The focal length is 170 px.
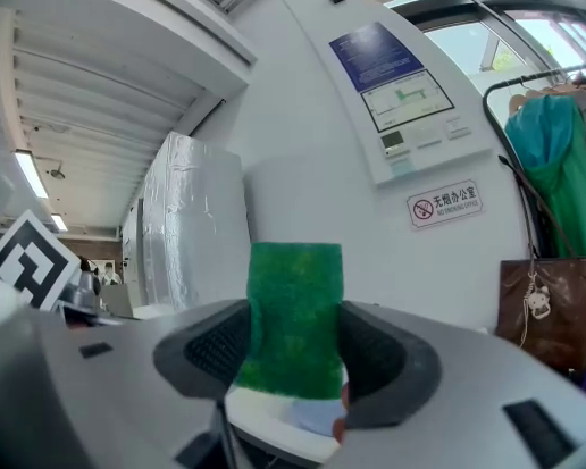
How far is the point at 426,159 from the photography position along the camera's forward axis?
0.435 meters

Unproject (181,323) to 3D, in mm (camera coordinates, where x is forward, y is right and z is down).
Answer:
(71, -54, 44)

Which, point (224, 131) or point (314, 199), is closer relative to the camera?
point (314, 199)

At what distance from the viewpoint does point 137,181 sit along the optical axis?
7.075ft

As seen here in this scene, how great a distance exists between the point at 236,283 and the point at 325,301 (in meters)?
0.624

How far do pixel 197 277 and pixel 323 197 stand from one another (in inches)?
21.85

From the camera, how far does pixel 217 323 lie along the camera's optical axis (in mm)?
76

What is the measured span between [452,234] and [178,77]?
2.031 m

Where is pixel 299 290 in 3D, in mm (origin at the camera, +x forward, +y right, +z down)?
(107, 4, 35)

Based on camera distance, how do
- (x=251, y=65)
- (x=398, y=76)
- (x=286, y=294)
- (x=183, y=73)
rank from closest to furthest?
(x=286, y=294)
(x=398, y=76)
(x=183, y=73)
(x=251, y=65)

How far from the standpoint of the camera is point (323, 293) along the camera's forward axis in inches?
4.24

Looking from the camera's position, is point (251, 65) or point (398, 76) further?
point (251, 65)

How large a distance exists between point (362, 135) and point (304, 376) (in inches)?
27.08

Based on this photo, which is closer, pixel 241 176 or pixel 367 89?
pixel 367 89

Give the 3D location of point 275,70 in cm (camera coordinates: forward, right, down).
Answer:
(84.3, -11.8, -107.6)

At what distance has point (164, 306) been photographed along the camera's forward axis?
50.7 centimetres

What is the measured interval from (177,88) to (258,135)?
3.575ft

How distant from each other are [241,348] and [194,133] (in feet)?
6.231

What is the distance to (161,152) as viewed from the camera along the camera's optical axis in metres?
0.570

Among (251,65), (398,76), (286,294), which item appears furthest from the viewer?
(251,65)

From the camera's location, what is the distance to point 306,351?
0.102 meters

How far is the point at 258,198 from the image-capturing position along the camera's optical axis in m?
0.861

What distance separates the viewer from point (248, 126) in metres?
0.940
